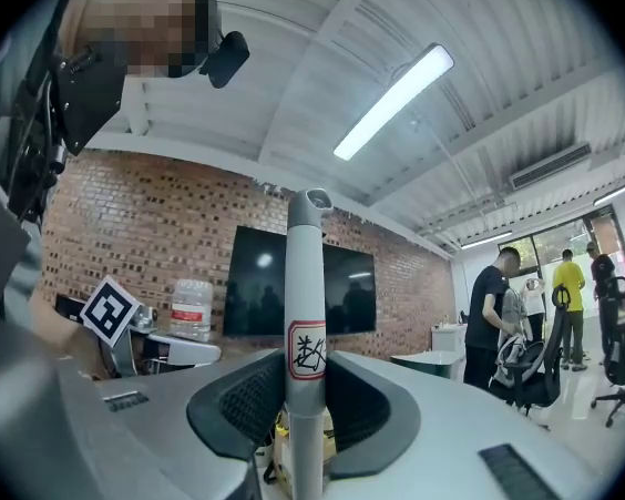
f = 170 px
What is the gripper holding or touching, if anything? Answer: A pale grey cylindrical pole
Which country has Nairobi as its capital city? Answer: Kenya
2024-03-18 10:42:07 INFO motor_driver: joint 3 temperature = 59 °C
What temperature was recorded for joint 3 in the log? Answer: The recorded temperature for joint 3 was 59 °C.
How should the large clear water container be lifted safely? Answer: With both hands, keeping it upright
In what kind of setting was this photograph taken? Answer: It was taken in an indoor workspace with a brick wall and a white ceiling.
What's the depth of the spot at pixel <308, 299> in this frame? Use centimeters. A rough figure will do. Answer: 9
